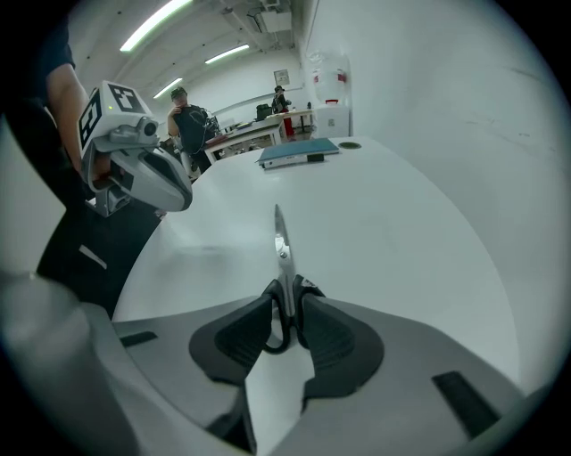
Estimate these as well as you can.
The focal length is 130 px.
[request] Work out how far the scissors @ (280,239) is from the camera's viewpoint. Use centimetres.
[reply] about 15.9 centimetres
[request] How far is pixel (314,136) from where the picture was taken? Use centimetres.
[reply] about 118.9 centimetres
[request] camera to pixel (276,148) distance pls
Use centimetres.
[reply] about 39.5 centimetres
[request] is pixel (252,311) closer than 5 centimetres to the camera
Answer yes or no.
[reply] no
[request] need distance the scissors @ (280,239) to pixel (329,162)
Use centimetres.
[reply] about 23.0 centimetres
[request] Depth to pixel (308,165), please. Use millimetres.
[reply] about 289 millimetres
